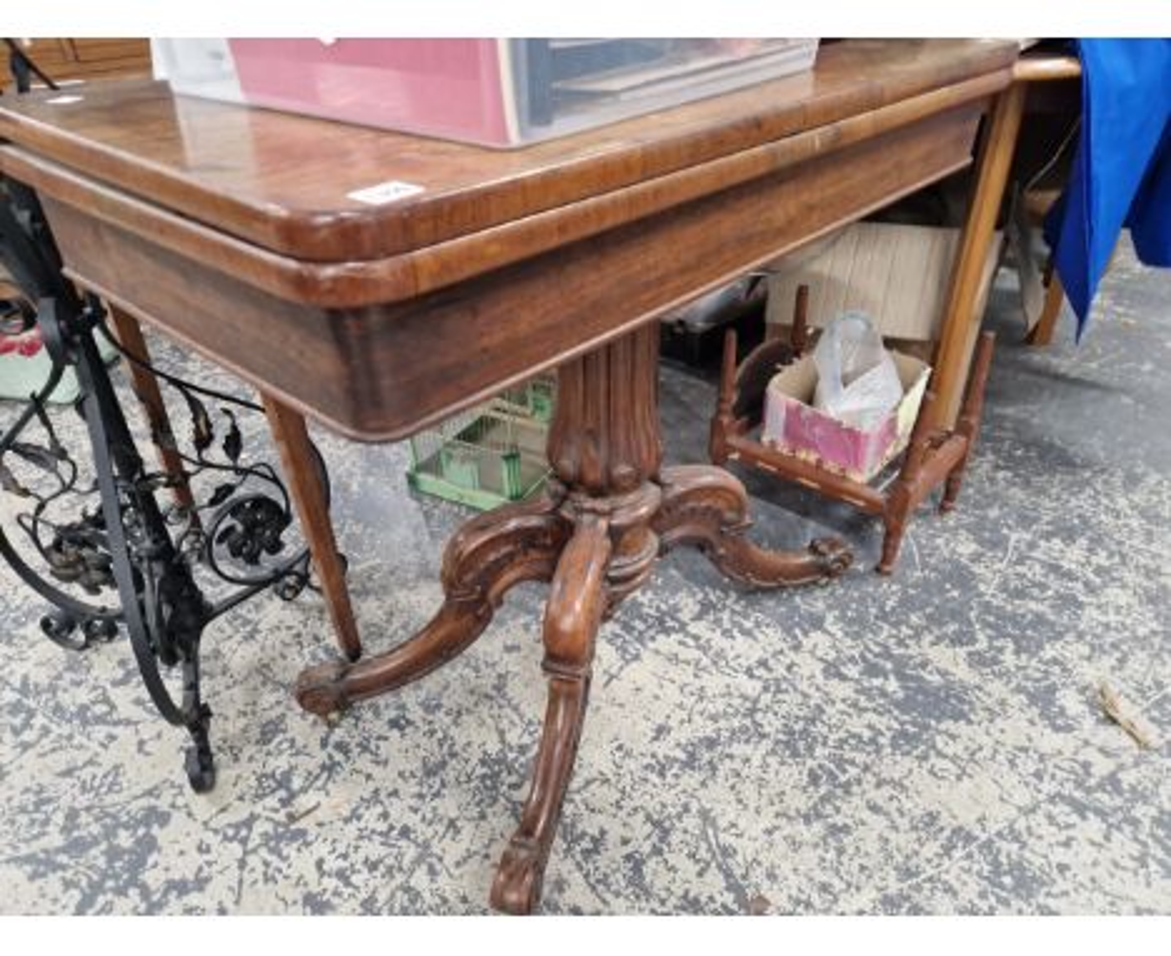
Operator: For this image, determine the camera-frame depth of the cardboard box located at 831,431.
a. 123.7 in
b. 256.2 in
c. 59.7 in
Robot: c
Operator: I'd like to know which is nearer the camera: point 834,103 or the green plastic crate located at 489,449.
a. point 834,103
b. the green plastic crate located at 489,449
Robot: a
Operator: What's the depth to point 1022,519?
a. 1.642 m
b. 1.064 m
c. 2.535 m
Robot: a
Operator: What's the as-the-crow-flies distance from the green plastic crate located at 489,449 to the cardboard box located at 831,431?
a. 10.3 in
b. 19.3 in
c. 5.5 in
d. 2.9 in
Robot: b
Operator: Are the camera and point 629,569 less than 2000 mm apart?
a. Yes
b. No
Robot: a
